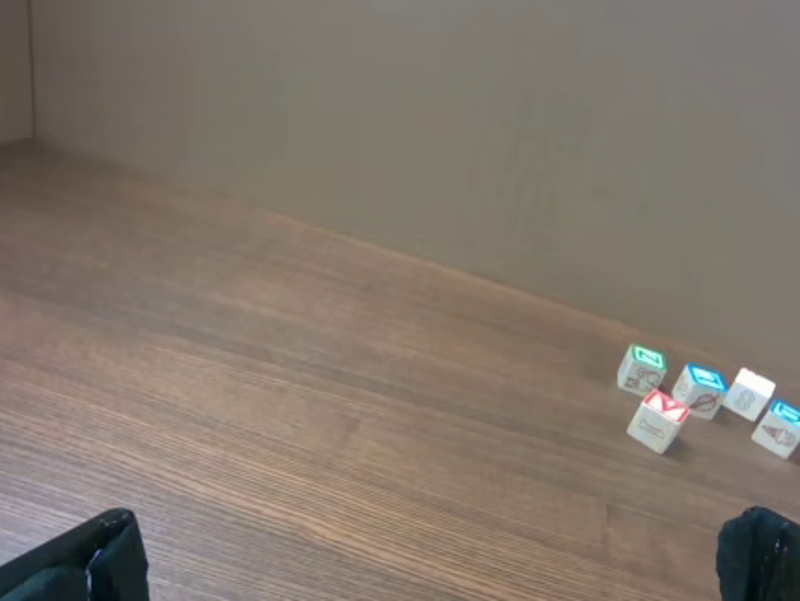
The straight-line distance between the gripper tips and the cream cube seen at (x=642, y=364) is 43.2 cm.
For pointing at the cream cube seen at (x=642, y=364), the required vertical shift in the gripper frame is down.
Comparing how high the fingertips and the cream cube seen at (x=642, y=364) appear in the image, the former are lower.
